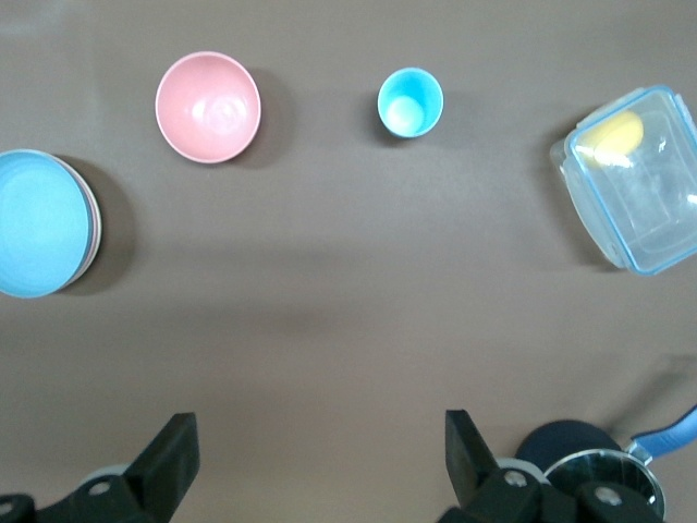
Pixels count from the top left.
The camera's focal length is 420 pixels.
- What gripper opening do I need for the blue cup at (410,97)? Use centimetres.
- about 8 cm
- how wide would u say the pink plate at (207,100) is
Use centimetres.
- about 13 cm
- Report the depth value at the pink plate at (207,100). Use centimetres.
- about 56 cm
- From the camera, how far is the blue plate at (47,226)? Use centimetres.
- about 58 cm
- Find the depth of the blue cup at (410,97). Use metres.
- about 0.56 m
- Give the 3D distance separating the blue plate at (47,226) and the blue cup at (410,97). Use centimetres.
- about 53 cm
